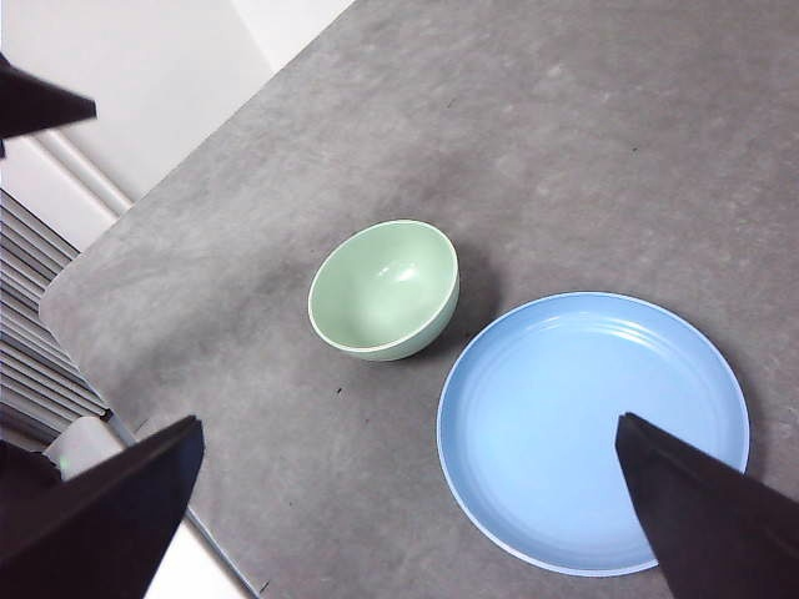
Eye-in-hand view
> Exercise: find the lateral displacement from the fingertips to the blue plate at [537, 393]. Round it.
0.09 m right
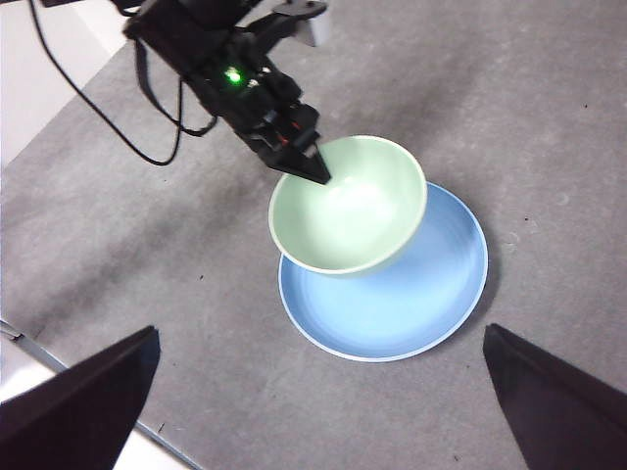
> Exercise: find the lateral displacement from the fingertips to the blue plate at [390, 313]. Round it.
0.06 m right
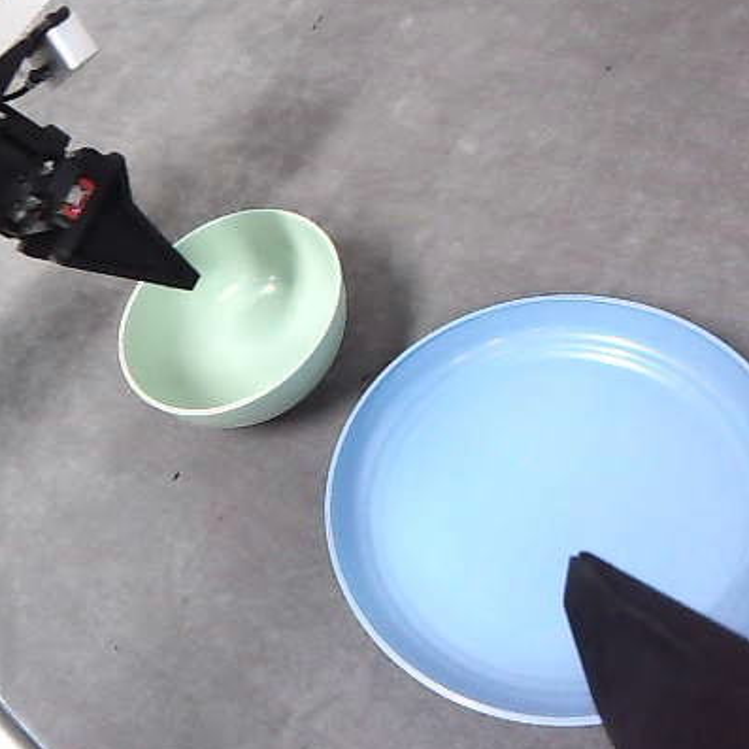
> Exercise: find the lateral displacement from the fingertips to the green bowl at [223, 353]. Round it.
0.02 m left
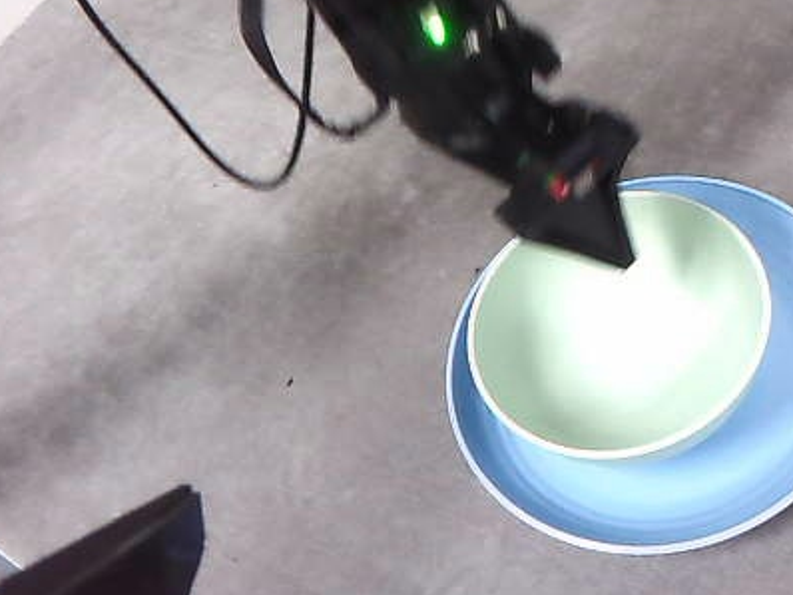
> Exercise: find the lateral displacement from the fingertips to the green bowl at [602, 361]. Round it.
0.03 m right
